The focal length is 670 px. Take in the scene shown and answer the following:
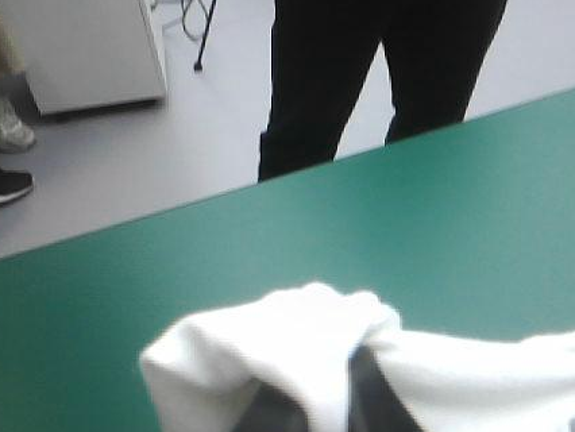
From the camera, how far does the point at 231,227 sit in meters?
0.729

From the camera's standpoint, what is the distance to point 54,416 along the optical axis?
23.62 inches

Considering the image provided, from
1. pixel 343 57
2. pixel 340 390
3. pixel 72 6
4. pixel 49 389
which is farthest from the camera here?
pixel 72 6

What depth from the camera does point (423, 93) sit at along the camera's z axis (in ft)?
3.850

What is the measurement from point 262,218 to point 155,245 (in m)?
0.117

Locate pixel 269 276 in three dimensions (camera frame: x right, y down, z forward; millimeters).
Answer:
(-18, 61, 680)

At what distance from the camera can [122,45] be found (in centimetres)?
197.8

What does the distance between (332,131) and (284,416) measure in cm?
111.5

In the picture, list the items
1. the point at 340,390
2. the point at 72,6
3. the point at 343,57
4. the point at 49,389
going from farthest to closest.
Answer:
1. the point at 72,6
2. the point at 343,57
3. the point at 49,389
4. the point at 340,390

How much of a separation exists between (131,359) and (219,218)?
18.4 cm

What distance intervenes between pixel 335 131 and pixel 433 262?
1.843 feet

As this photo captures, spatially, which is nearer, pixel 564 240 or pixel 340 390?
pixel 340 390

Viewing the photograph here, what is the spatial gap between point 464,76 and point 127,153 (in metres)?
1.166

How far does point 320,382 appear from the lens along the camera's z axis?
98 millimetres

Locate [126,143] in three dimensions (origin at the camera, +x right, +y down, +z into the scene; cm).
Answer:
(-48.3, -21.7, 203.9)

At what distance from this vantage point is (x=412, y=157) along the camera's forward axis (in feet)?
2.550

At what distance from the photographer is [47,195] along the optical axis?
1.922 metres

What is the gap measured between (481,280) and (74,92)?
1700 mm

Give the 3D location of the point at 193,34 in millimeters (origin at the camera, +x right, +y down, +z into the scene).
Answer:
(-331, -644, 2396)

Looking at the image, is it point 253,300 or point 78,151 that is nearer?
point 253,300

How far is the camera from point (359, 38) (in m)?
1.020

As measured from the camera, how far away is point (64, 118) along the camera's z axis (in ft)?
7.042
